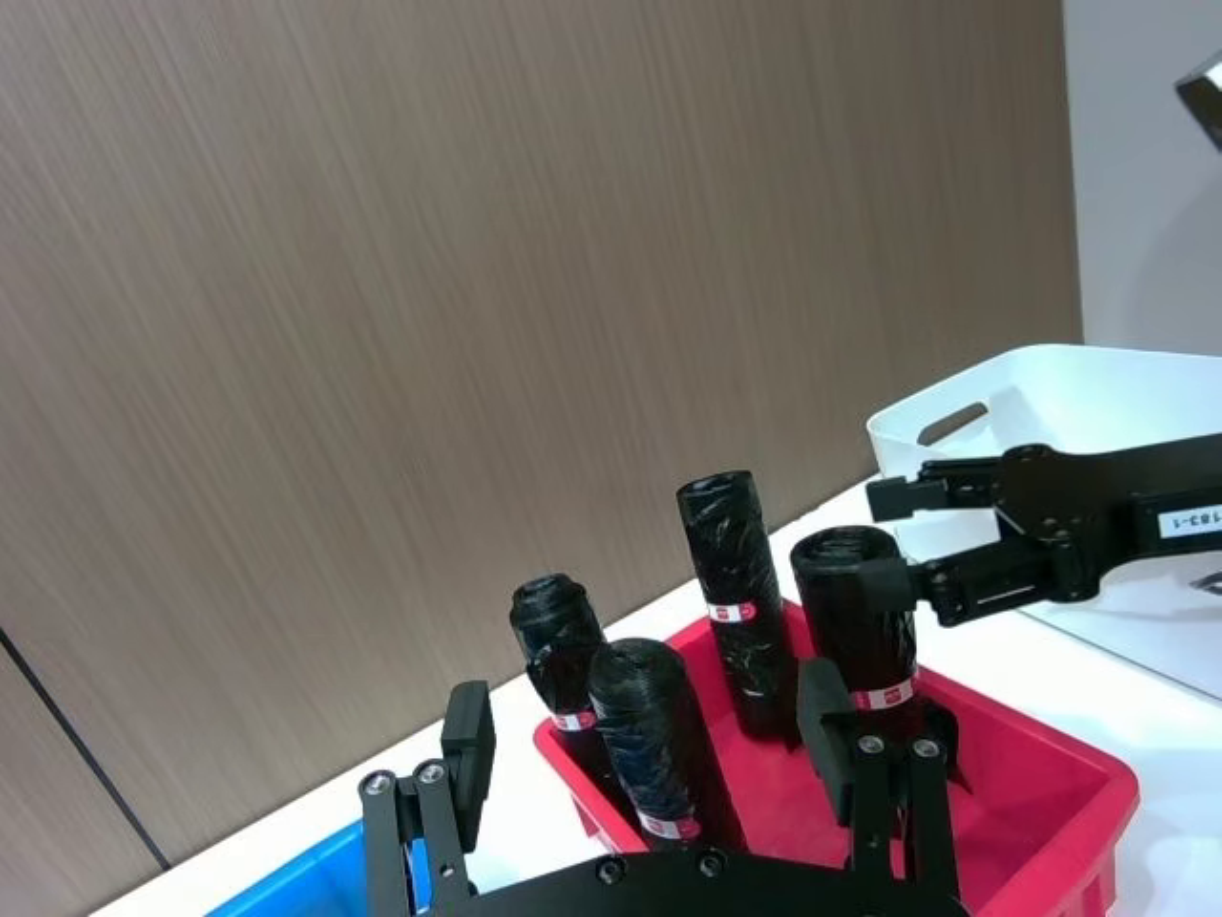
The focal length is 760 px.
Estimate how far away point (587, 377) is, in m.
0.590
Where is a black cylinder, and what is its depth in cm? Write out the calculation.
Location: (652, 725)
Opposite edges: (614, 767), (708, 735)
Size in pixels = sqrt((708 - 614)**2 + (767 - 735)**2) = 99 px
Physical size ~ 4.1 cm
Depth = focal length * physical size / size in pixels = 760 * 4.1 / 99 = 31.5 cm
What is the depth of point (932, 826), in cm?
14.5
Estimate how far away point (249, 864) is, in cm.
49.9
